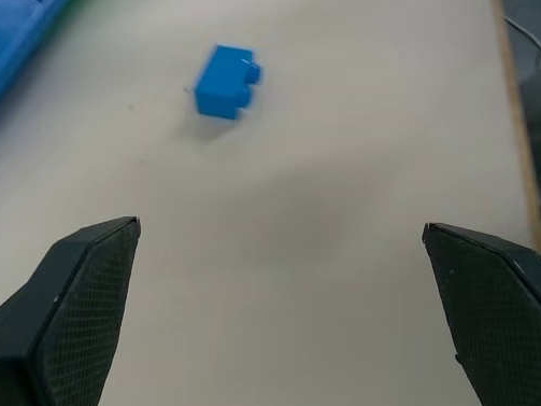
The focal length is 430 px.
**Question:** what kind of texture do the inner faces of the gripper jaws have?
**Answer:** they have a fine grid-like texture.

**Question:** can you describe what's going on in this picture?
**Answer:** a gripper with two dark jaws is open over a pale table. a small toy brick lies on its side further up, with nothing between the jaws. part of another object pokes into the top left corner, and the table's edge runs down the right side.

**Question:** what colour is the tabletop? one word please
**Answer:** white

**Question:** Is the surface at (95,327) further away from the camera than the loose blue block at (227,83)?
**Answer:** No

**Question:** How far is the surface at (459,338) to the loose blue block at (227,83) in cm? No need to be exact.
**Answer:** 15

